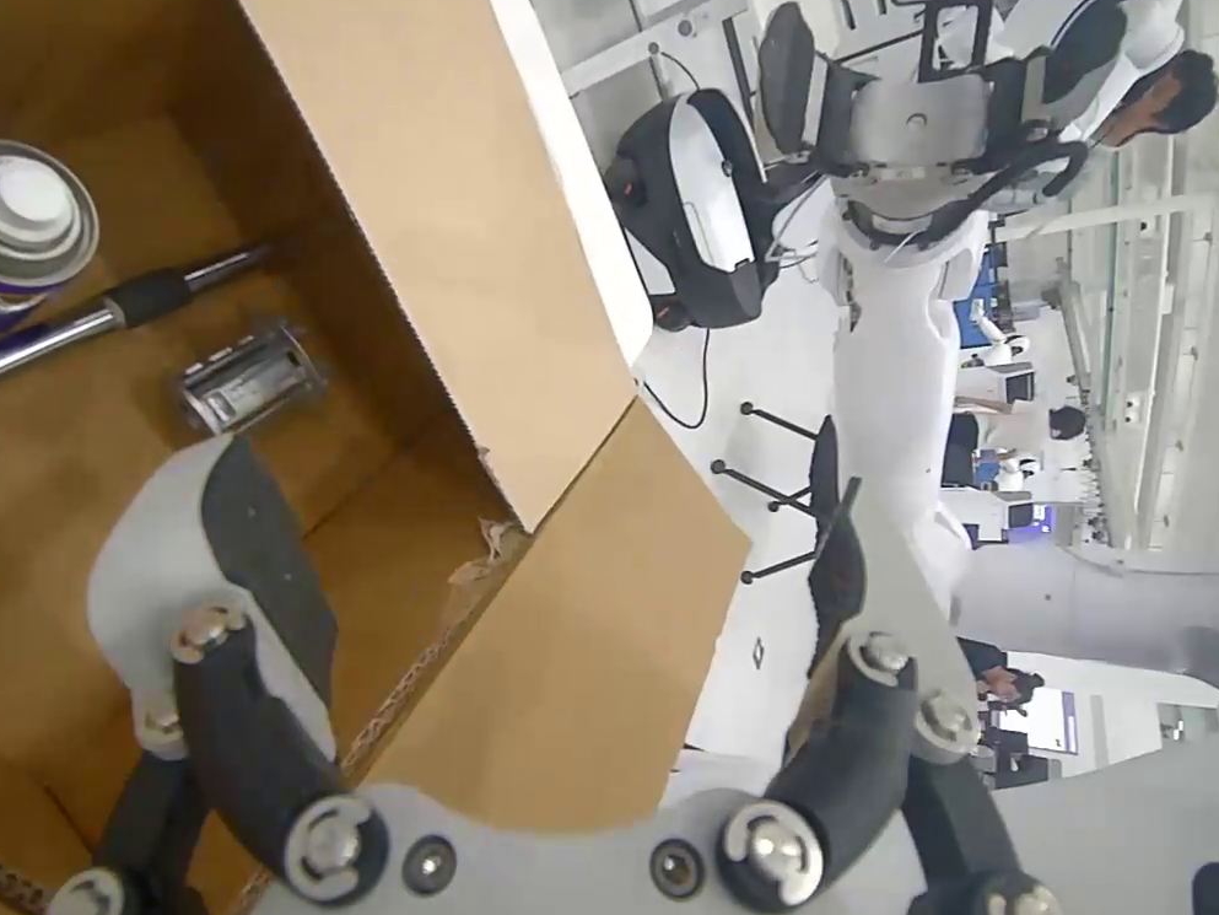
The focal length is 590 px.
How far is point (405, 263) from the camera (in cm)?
19.4
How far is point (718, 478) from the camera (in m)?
2.504
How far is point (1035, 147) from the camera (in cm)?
22.9
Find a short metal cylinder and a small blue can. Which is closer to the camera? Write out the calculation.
Short metal cylinder: at (251, 391), depth ≈ 27.8 cm
Small blue can: at (3, 235), depth ≈ 17.8 cm
Comparison: 17.8 < 27.8
Closer to the camera: small blue can
